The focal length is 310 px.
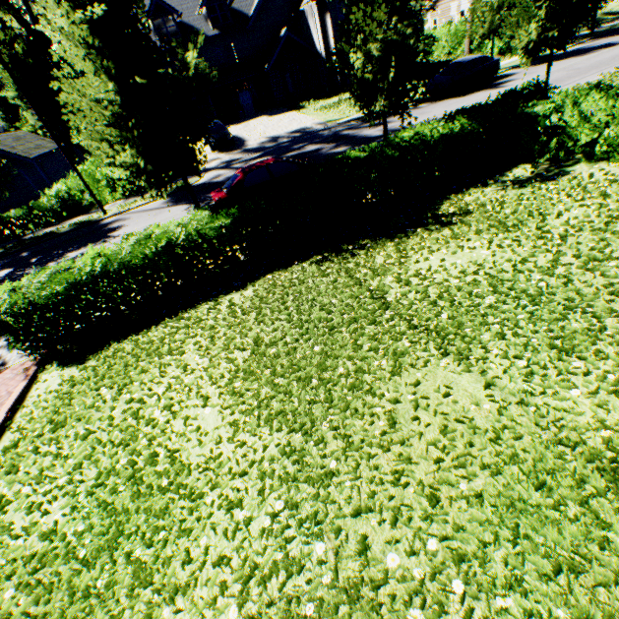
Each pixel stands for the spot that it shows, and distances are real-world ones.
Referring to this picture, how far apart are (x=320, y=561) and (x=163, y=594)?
1.44m

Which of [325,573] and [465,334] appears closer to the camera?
[325,573]

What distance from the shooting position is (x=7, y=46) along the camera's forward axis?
141ft

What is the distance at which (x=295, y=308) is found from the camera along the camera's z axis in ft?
20.1

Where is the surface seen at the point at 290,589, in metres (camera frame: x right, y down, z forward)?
(-0.14, 2.15, 2.44)

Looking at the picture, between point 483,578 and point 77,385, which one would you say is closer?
point 483,578

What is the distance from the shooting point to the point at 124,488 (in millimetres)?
3815

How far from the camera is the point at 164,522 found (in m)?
3.36

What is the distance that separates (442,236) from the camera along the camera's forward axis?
6.84 m

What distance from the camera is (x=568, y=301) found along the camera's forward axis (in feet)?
13.6

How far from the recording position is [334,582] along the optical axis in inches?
91.1

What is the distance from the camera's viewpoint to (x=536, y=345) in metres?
3.69

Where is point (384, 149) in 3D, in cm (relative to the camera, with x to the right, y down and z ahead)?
(199, -427, 834)

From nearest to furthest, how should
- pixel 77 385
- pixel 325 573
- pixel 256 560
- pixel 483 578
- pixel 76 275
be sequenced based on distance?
pixel 483 578 < pixel 325 573 < pixel 256 560 < pixel 77 385 < pixel 76 275

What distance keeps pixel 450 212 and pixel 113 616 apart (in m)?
8.74

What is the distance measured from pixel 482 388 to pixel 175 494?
3603 mm

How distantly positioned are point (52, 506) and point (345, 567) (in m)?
3.86

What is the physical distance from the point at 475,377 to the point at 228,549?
10.0ft

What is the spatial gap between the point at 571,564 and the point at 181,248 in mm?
8136

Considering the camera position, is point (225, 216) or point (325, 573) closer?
point (325, 573)

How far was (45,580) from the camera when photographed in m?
3.24

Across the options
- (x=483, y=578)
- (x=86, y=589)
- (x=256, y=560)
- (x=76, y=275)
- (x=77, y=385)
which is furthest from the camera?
(x=76, y=275)

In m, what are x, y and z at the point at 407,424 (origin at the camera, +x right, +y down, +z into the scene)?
(1.04, 1.21, 3.33)
